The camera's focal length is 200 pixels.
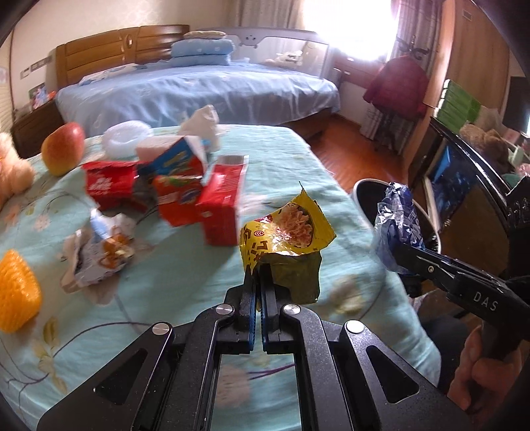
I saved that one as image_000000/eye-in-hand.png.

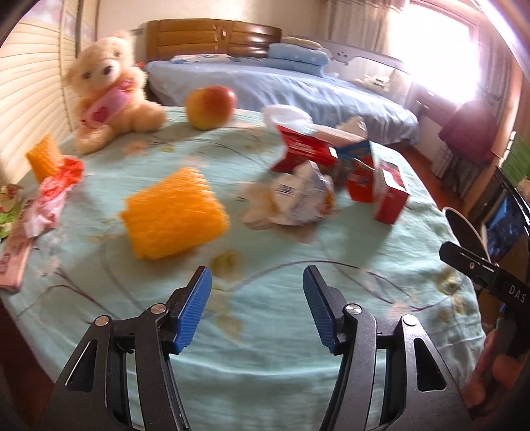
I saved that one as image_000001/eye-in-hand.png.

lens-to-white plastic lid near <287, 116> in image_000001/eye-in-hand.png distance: 31.3 centimetres
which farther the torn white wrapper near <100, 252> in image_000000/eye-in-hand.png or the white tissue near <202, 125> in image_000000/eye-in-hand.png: the white tissue
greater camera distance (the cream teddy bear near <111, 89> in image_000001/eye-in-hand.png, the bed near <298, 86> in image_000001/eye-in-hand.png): the bed
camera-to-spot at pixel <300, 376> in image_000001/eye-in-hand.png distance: 10.2 centimetres
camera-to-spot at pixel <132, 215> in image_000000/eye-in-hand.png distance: 19.1 centimetres
